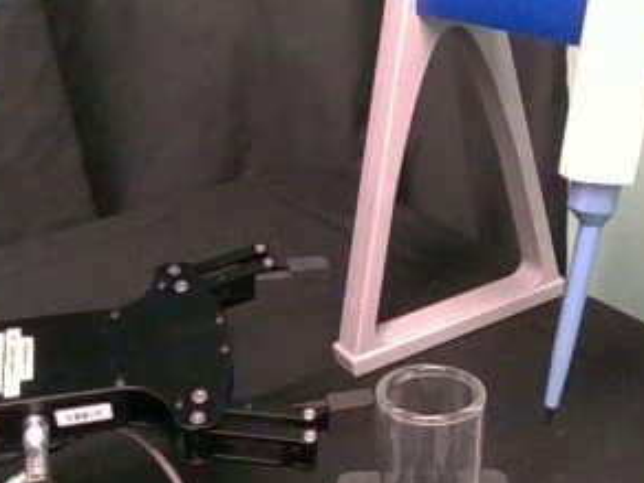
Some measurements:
Question: I'd like the distance from the camera to point (373,466).
(1) 17.4 in
(2) 37.3 in
Answer: (1) 17.4 in

Question: So how far away from us is point (18,272) in this picture?
(1) 27.3 in
(2) 11.8 in
(3) 17.9 in
(4) 41.6 in
Answer: (1) 27.3 in

Question: i need the depth for point (9,164)
(1) 61.5 in
(2) 28.7 in
(3) 13.4 in
Answer: (2) 28.7 in

Question: distance camera point (634,135)
(1) 12.3 in
(2) 8.7 in
Answer: (1) 12.3 in

Question: In this picture, how far from the camera is point (285,170)?
(1) 55.6 in
(2) 93.6 in
(3) 33.1 in
(4) 157.4 in
Answer: (3) 33.1 in

